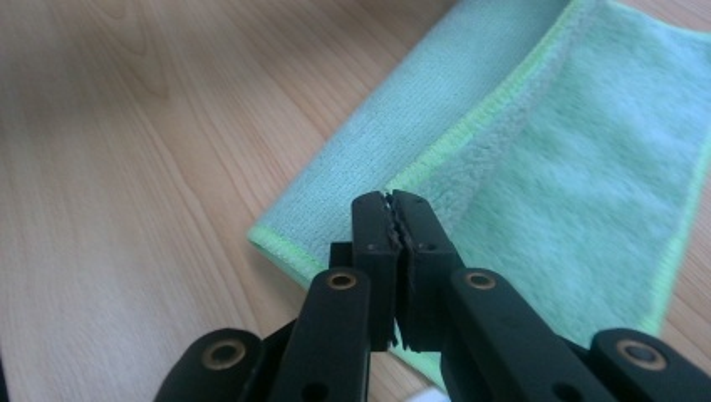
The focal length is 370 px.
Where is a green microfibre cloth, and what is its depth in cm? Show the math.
Position in the image: (534, 121)
Edge pixels: (347, 121), (698, 195)
Apparent size = sqrt((698 - 347)^2 + (195 - 121)^2) = 359 px
Real size: about 16.7 cm
Depth = focal length * real size / apparent size = 370 * 16.7 / 359 = 17.2 cm
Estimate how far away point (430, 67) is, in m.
0.204
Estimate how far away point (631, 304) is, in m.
0.144
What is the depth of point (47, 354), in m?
0.140
